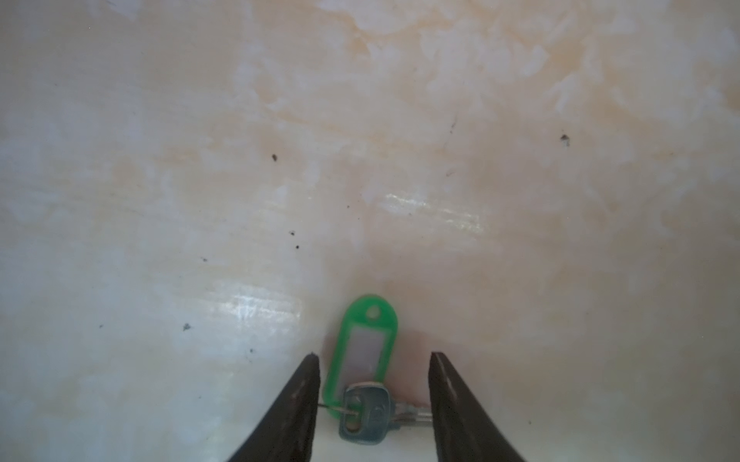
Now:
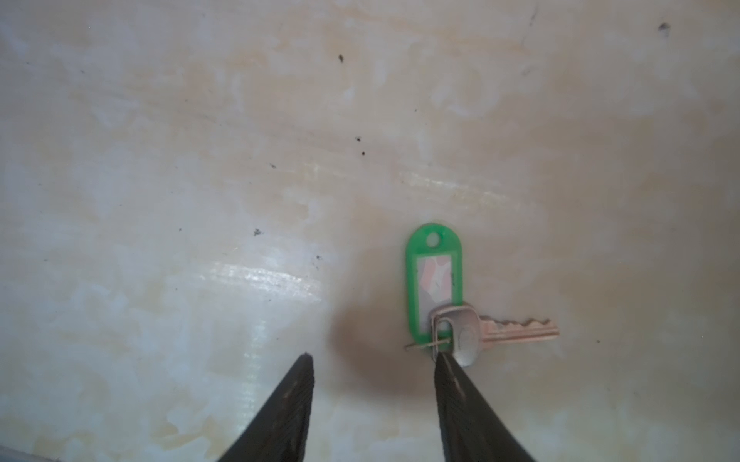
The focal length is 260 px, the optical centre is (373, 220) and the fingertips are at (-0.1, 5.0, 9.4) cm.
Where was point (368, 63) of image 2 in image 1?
[301, 162]
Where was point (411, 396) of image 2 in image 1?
out of view
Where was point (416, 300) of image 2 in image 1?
[341, 365]
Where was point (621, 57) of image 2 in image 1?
[531, 163]
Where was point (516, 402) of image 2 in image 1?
out of view
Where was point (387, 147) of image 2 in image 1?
[321, 241]
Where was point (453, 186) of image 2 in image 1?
[386, 276]
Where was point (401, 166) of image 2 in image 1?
[335, 259]
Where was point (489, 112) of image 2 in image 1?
[417, 209]
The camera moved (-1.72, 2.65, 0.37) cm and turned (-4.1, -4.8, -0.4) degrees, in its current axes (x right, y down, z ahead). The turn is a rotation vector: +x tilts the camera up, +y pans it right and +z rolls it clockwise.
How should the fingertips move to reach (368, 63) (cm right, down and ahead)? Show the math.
In image 1: (301, 162)
Lens distortion: small
With the camera's turn undone = (301, 162) rotated by (4.1, 4.8, 0.4) degrees = (323, 143)
Parallax in y = 143 − 63 = 80 px
Pixels from centre = 143 − 220 = -77 px
Depth = (focal length × move down − pixels from centre × move ahead) / parallax = (260 × 2.65 − (-77) × 0.37) / 80 = (689 − (-28.49)) / 80 = 717.49 / 80 = 9.0 cm
Right of the camera ≈ -0.2 cm
Down from the camera ≈ -5.1 cm
From the fingertips = (right, down, depth) − fingertips = (-0.2, -5.1, 9.0) − (-0.1, 5.0, 9.4) = (-0.1, -10.1, -0.4) cm
If I closed now, would that point be between the fingertips? no
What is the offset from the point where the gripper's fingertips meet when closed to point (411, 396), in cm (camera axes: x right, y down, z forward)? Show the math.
In image 1: out of view, so can't triangulate
Depth by eye ≈ 11.3 cm
Right of the camera ≈ 1.6 cm
Down from the camera ≈ 7.2 cm
From the fingertips = (right, down, depth) − fingertips = (1.6, 7.2, 11.3) − (-0.1, 5.0, 9.4) = (1.7, 2.2, 1.9) cm
If I closed now, would that point be between the fingertips? no
